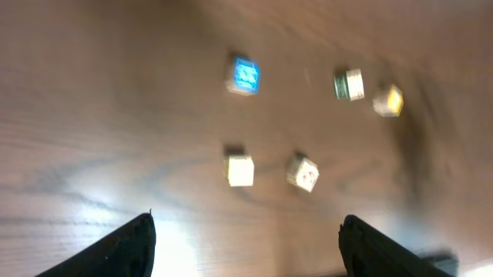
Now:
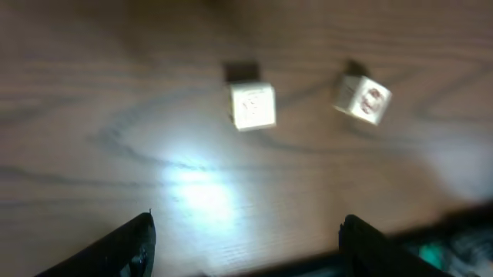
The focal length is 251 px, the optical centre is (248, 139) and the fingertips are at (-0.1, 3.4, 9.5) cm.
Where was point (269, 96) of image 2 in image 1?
[251, 165]
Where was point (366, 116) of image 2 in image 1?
[304, 185]
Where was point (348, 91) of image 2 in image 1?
[295, 168]
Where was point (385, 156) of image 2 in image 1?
[317, 215]
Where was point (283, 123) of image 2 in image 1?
[255, 185]
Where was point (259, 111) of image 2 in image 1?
[245, 175]
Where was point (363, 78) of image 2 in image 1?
[304, 159]
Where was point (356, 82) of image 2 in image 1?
[299, 162]
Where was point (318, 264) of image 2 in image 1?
out of view
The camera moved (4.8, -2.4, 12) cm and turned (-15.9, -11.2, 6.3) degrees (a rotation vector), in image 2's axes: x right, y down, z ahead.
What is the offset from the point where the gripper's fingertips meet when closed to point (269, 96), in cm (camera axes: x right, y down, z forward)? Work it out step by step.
Same point in image 1: (251, 165)
Lens distortion: small
Without the rotation = (251, 165) rotated by (15.9, 11.2, -6.3) degrees = (300, 91)
Shift in x = 300 - 269 = 31 px
Pixels from centre = 300 - 248 = 52 px
Depth = (focal length × move right - pixels from centre × move ahead) / shift = (251 × 4.8 - 52 × 12) / 31 = (1204.8 - 624) / 31 = 580.8 / 31 = 18.7 cm
Right of the camera = (x - centre x) × depth / focal length = (269 - 248) × 18.7 / 251 = 1.6 cm
Down from the camera = (y - centre y) × depth / focal length = (96 - 139) × 18.7 / 251 = -3.2 cm
From the fingertips = (right, down, depth) - fingertips = (1.6, -3.2, 18.7) - (-0.1, 3.4, 9.5) = (1.7, -6.6, 9.2) cm
Would closing now pinch that exact spot? no
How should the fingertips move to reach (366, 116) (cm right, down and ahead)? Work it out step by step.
Same point in image 1: (304, 185)
Lens distortion: small
Without the rotation = (304, 185) rotated by (15.9, 11.2, -6.3) degrees = (359, 106)
Shift in y = 106 - 116 = -10 px
Pixels from centre = 106 - 139 = -33 px
Depth = (focal length × move down - pixels from centre × move ahead) / shift = (251 × (-2.4) - (-33) × 12) / (-10) = (-602.4 - (-396)) / (-10) = -206.4 / (-10) = 20.6 cm
Right of the camera = (x - centre x) × depth / focal length = (366 - 248) × 20.6 / 251 = 9.7 cm
Down from the camera = (y - centre y) × depth / focal length = (116 - 139) × 20.6 / 251 = -1.9 cm
From the fingertips = (right, down, depth) - fingertips = (9.7, -1.9, 20.6) - (-0.1, 3.4, 9.5) = (9.8, -5.3, 11.1) cm
Would closing now pinch that exact spot? no
